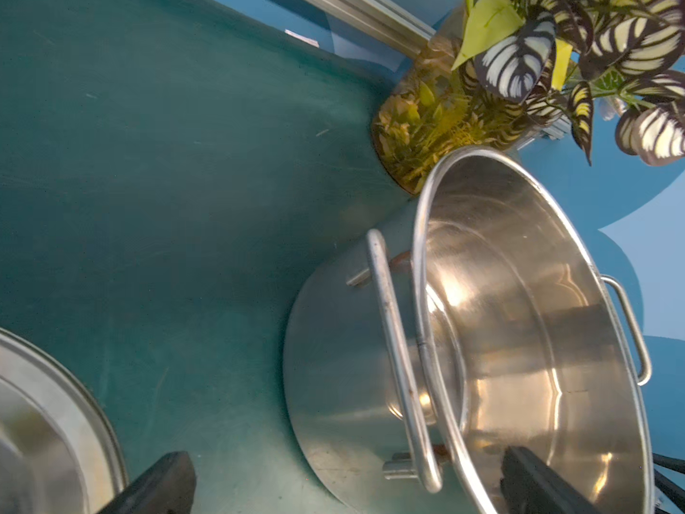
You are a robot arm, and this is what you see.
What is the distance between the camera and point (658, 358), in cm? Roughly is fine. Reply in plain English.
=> Measured from the camera, point (658, 358) is 58 centimeters away.
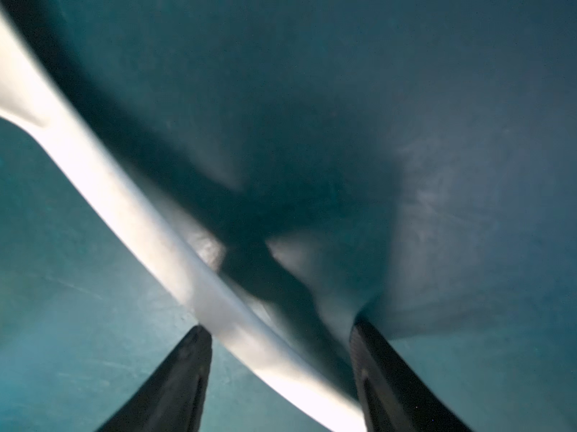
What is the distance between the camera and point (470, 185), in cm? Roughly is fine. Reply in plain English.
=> Measured from the camera, point (470, 185) is 8 centimeters away.
